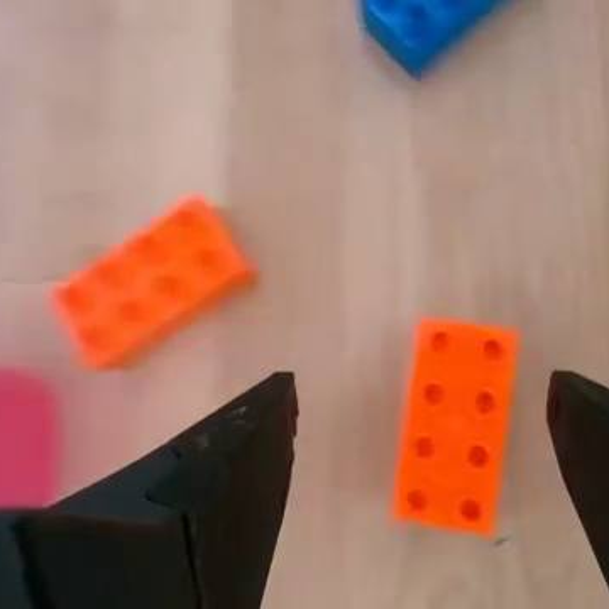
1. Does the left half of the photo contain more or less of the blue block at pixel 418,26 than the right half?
less
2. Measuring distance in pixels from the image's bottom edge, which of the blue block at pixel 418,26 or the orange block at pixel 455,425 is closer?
the orange block
